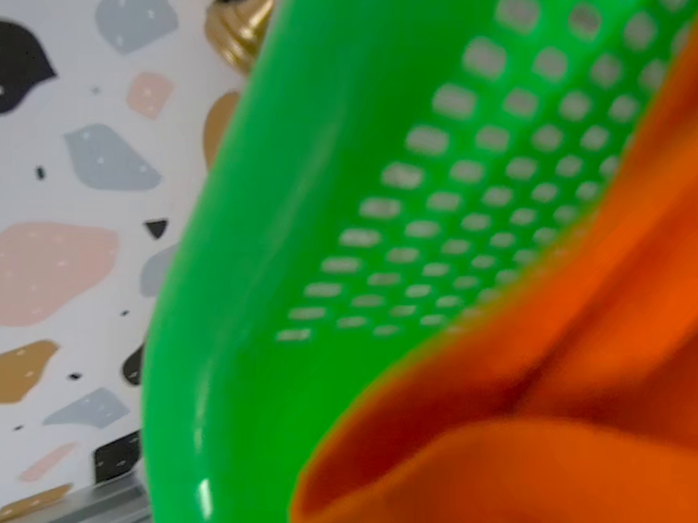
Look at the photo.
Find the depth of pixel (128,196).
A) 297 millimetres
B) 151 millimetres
A)
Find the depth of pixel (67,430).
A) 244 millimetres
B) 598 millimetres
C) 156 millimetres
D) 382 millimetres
D)
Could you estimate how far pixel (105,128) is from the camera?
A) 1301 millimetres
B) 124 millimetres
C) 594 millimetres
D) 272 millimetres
D)
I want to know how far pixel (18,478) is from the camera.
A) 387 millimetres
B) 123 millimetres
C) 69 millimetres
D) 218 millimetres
A)
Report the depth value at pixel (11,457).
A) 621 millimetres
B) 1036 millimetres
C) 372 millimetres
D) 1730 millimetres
C)
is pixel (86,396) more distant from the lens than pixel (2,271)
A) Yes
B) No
A)
